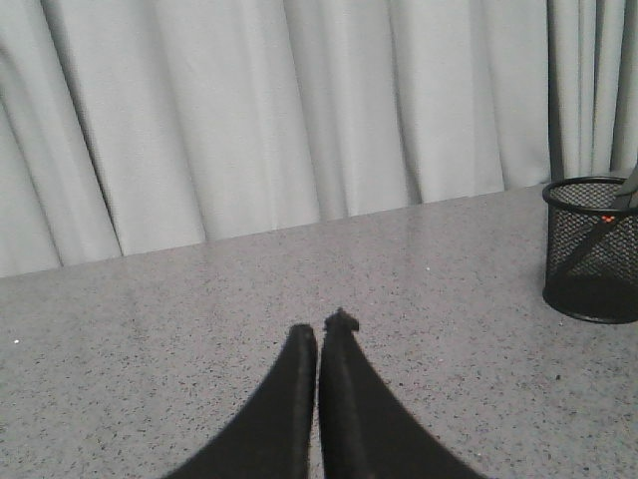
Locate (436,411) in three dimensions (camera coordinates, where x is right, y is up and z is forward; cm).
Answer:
(7.6, -12.4, 32.2)

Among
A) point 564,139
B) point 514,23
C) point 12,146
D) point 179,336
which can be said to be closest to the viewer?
point 179,336

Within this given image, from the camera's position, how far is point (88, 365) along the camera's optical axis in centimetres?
41.1

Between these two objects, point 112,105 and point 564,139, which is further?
point 564,139

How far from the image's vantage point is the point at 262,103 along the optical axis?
1.934 ft

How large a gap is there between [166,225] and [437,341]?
15.05 inches

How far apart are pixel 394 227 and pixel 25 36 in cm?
46.8

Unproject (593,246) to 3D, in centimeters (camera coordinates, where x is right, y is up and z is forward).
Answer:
(20.9, -2.1, 37.9)

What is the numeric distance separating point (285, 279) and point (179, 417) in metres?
0.206

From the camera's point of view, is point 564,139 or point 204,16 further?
point 564,139

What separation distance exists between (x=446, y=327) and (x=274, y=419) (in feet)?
1.182

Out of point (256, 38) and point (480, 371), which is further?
point (256, 38)

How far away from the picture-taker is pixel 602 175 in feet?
2.497

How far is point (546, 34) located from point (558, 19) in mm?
25

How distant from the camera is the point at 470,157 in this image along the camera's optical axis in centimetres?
69.3

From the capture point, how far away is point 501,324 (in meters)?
0.408

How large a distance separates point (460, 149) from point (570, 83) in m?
0.195

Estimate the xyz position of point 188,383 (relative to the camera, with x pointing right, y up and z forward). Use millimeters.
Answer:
(-99, -124, 374)

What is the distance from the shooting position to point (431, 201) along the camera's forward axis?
716 mm

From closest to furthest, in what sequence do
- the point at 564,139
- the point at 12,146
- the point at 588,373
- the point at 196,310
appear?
the point at 588,373, the point at 196,310, the point at 12,146, the point at 564,139

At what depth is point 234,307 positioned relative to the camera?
479mm

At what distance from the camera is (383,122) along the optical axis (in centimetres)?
65.9

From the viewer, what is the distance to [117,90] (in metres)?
0.561
